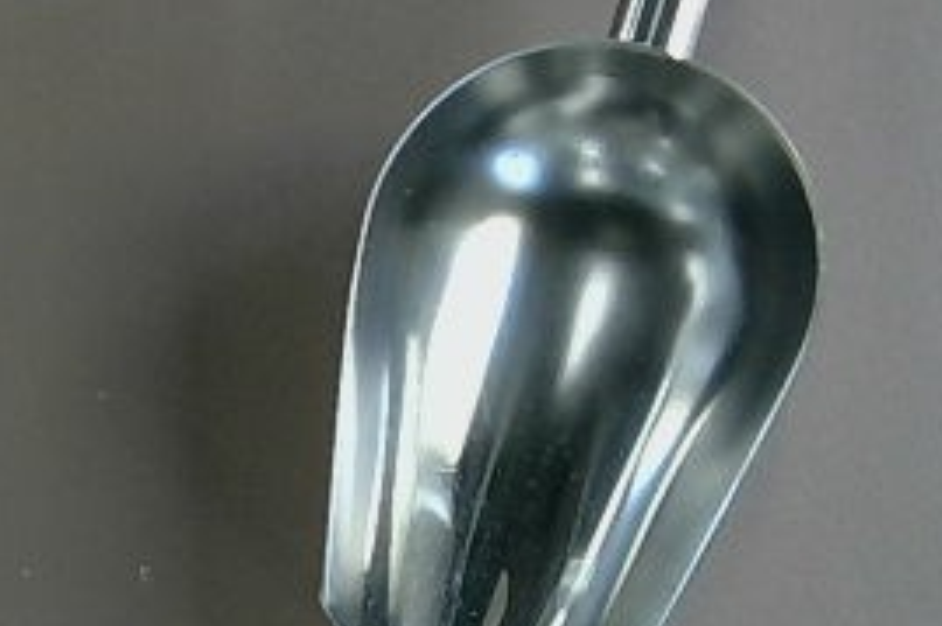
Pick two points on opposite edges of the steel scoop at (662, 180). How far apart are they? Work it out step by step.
Actual span ≈ 8.5 cm
Opposite edges: (408, 129), (810, 210)
Span in pixels = sqrt((810 - 408)^2 + (210 - 129)^2) = 410 px
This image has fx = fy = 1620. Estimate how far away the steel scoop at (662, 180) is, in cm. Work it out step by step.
Depth = focal length * actual span / span in pixels = 1620 * 8.5 / 410 = 33.6 cm
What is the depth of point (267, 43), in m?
0.389
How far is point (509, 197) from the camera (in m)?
0.356
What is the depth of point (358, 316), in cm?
34.5
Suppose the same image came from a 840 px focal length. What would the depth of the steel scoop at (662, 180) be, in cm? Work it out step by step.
Depth = focal length * actual span / span in pixels = 840 * 8.5 / 410 = 17.4 cm
